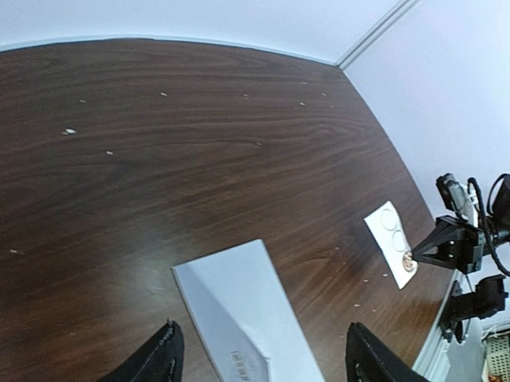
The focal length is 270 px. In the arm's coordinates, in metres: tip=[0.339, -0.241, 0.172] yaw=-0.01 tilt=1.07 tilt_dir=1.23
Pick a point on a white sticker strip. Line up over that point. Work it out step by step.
White sticker strip: at (404, 270)
Where the gripper would land: (171, 337)
Error right in the picture ≈ 0.299 m
Error up in the picture ≈ 0.090 m
Picture right, in the arm's axes = (cos(yaw), sin(yaw)) = (cos(-0.01), sin(-0.01)) = (1.000, -0.010)
Picture up, in the arm's axes = (-sin(yaw), cos(yaw)) = (0.010, 1.000)
Move = error right × picture right + error up × picture up = 0.299 × (1.000, -0.010) + 0.090 × (0.010, 1.000) = (0.300, 0.087) m
Goal = tip + move = (0.339, -0.241) + (0.300, 0.087) = (0.639, -0.154) m
Length of the move = √(0.300² + 0.087²) = 0.312 m
Lined up before moving (within 0.02 m)? 0.312 ≥ 0.02, so no
